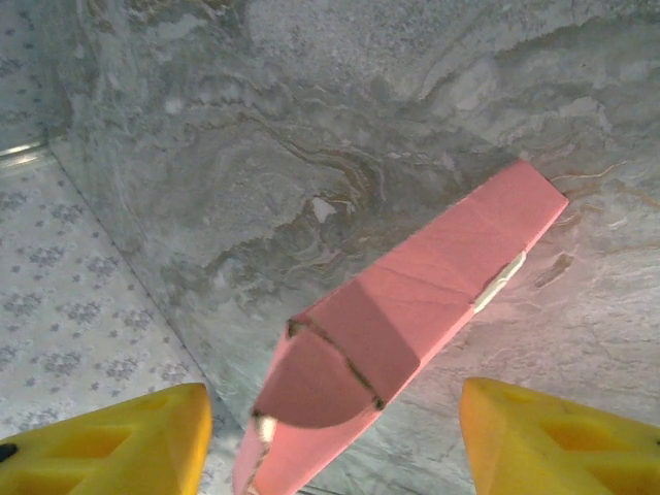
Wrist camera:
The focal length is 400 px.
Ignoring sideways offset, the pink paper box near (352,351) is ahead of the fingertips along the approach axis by 10 millimeters.
